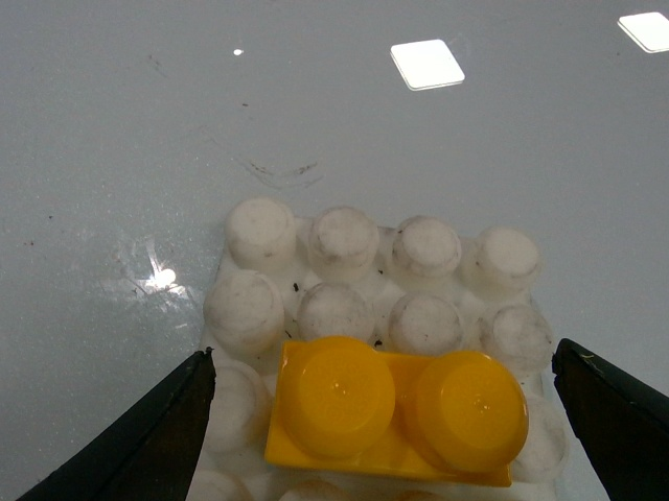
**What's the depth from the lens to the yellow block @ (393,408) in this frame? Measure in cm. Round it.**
9 centimetres

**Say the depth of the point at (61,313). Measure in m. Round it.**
0.16 metres

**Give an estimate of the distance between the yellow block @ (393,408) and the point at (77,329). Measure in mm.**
129 millimetres

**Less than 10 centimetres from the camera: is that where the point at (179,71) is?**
No

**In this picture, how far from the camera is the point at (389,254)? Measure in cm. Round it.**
16 centimetres

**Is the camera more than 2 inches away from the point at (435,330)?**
Yes

